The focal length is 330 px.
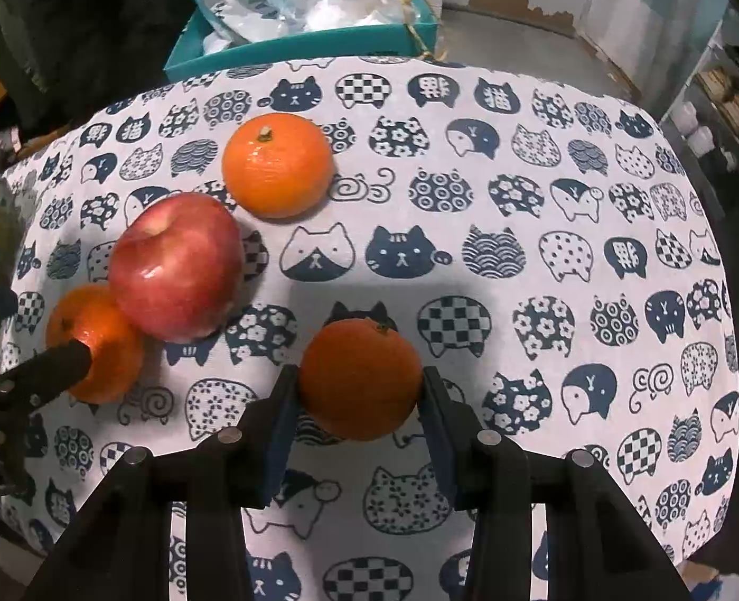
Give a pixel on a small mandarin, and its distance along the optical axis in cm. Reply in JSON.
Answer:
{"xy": [359, 380], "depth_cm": 10.1}

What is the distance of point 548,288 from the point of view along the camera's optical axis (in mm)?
173

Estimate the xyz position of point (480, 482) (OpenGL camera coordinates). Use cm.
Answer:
(2.6, -4.3, -6.5)

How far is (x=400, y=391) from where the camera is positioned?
0.340 ft

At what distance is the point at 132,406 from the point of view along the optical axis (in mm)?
147

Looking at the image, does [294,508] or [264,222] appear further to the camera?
[264,222]

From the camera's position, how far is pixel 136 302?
0.373 ft

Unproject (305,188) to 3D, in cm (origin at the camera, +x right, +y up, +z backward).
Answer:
(-3.3, 5.7, -15.8)

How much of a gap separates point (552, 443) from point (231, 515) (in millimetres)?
159

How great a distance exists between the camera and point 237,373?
15.9 cm

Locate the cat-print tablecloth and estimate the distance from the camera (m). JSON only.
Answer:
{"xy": [531, 248], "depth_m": 0.182}

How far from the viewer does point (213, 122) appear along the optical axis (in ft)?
0.670

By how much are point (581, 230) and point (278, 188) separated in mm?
192

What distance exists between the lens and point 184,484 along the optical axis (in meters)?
0.061

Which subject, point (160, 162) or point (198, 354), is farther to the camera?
point (160, 162)

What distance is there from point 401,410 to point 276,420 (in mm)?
43

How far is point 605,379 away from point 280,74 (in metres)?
0.310

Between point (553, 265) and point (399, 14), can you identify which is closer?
point (553, 265)

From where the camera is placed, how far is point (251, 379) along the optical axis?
15.9cm
